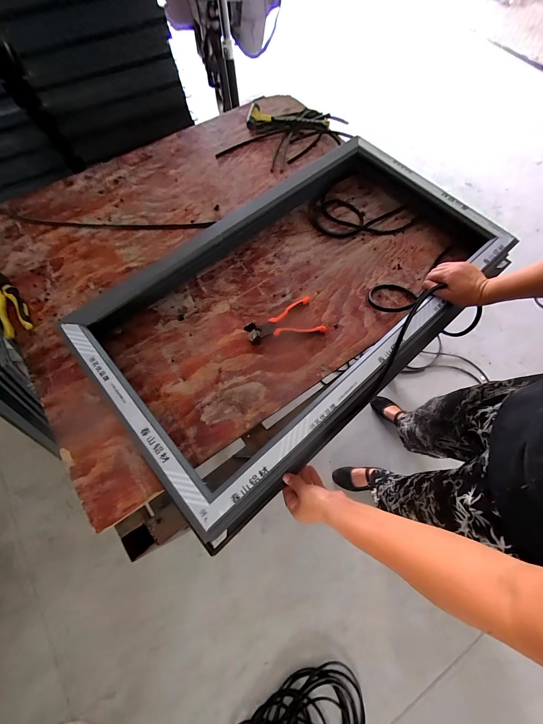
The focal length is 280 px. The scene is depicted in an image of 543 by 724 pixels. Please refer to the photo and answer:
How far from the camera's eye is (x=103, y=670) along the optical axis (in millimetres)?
987

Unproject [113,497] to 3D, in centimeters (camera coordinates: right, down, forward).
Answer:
(-28.2, 24.4, 52.7)

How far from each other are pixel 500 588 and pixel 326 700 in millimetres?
1127

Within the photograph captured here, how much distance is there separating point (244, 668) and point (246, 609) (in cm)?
16.9

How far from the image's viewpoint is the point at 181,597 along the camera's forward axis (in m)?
1.036

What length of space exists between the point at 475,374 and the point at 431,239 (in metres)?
0.932

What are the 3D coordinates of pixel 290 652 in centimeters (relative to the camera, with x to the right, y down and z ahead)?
(7.3, 103.0, 97.3)

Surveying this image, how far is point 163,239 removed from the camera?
75.4cm

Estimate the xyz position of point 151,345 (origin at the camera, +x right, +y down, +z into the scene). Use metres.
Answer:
(-0.256, -0.036, 0.636)

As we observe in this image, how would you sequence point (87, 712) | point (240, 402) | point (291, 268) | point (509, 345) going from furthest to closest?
point (509, 345) → point (87, 712) → point (291, 268) → point (240, 402)

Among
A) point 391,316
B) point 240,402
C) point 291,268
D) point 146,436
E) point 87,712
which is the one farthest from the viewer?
point 87,712

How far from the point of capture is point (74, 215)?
785 millimetres

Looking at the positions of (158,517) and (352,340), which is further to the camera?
(352,340)

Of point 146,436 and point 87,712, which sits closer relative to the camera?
point 146,436

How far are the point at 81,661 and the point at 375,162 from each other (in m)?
1.829

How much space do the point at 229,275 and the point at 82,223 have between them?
0.416 metres

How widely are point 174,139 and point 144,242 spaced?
0.406 m

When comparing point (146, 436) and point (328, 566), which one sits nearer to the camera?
point (146, 436)

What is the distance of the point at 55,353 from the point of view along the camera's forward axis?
640 millimetres

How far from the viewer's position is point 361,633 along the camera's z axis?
3.180ft

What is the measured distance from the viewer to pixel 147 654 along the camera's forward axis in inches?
38.84

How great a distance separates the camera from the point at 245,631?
0.998m

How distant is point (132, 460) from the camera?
0.551 m
